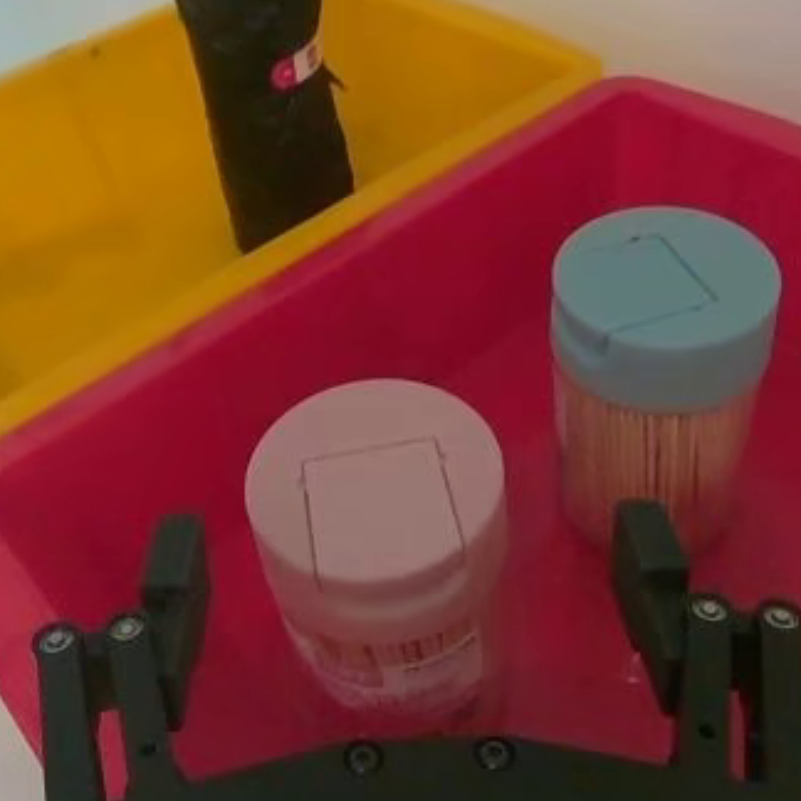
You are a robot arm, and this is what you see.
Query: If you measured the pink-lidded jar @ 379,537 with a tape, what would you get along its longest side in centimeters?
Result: 6.6
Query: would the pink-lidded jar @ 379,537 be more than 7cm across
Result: no
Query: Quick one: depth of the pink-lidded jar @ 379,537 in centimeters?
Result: 17.4
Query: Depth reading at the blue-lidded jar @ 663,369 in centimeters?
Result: 20.5
